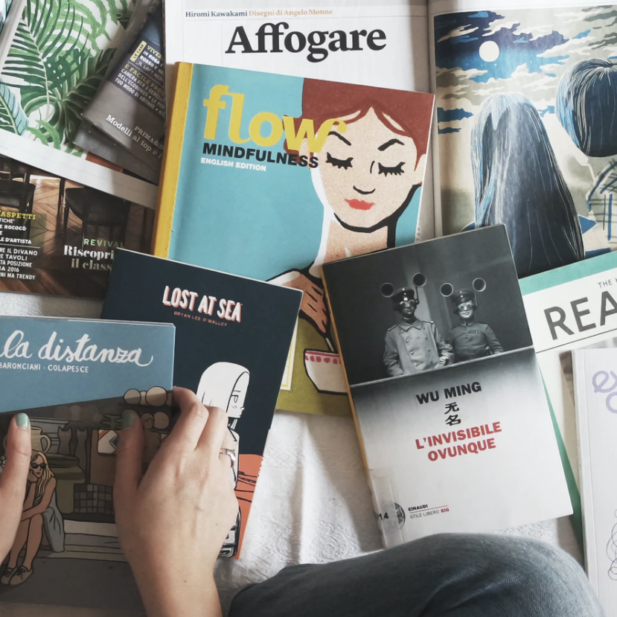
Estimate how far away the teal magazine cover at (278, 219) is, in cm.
68.6
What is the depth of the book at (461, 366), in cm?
67.8
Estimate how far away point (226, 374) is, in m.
0.662
